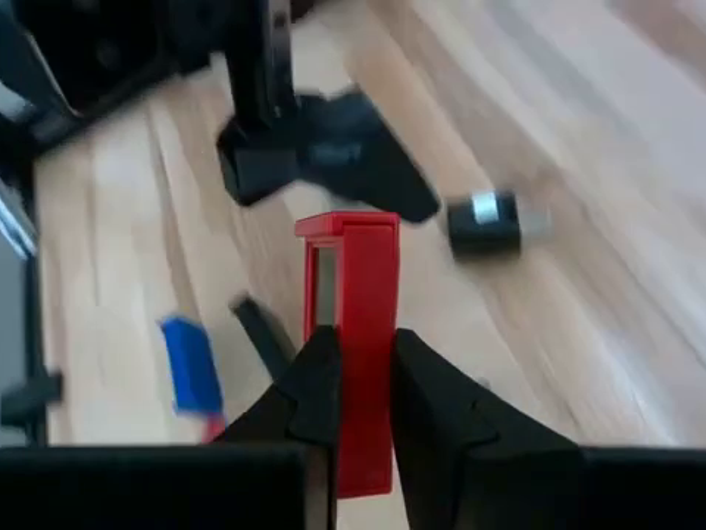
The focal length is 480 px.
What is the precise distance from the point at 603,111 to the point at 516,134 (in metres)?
0.05

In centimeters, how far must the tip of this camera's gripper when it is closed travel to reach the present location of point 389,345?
1.1

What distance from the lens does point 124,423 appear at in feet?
1.06

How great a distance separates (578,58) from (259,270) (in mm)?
263

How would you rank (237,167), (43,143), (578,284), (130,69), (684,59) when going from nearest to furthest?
(130,69) → (237,167) → (578,284) → (684,59) → (43,143)

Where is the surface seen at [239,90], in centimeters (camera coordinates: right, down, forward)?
(-4.2, -6.4, 17.4)

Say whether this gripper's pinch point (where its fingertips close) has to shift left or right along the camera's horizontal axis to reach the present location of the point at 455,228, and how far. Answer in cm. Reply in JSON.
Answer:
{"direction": "right", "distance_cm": 5.4}

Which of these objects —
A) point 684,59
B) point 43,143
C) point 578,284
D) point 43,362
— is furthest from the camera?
point 43,143

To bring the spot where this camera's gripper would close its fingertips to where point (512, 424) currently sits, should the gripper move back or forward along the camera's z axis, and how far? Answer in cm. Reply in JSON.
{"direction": "back", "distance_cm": 4.4}

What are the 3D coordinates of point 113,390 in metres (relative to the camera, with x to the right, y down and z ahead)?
(-0.175, 0.092, 0.336)

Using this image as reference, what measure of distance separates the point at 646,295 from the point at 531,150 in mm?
112

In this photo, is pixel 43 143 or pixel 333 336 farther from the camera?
pixel 43 143

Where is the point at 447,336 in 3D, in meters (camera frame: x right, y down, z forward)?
(0.055, 0.042, 0.285)

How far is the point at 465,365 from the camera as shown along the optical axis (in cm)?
27.6

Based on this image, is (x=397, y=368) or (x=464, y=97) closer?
(x=397, y=368)

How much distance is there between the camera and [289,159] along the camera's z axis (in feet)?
0.57

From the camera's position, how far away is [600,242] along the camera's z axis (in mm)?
282

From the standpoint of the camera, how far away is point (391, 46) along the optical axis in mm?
392

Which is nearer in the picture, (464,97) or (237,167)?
(237,167)

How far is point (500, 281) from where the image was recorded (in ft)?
0.95

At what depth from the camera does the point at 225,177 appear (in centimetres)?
19.8

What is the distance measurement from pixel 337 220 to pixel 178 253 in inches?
11.89

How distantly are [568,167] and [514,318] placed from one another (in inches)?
4.10

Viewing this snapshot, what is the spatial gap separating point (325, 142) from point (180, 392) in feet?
0.62

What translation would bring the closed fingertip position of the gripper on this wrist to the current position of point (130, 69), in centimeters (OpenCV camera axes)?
(-7.4, -8.2, 3.9)

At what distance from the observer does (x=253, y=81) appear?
172mm

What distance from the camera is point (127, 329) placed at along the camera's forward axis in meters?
0.35
